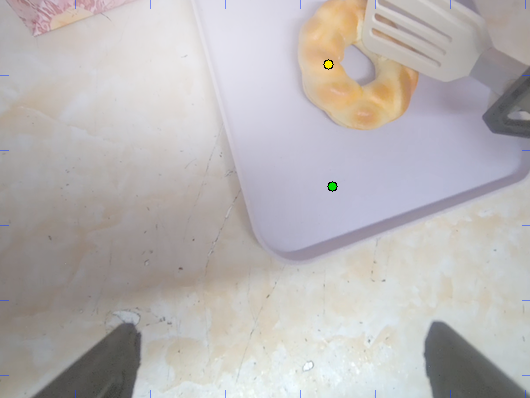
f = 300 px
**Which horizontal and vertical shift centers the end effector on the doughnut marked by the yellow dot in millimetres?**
38mm right, 56mm up

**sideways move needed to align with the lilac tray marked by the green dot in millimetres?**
43mm right

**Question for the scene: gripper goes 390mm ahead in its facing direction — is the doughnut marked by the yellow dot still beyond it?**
no

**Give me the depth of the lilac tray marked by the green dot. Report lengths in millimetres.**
235mm

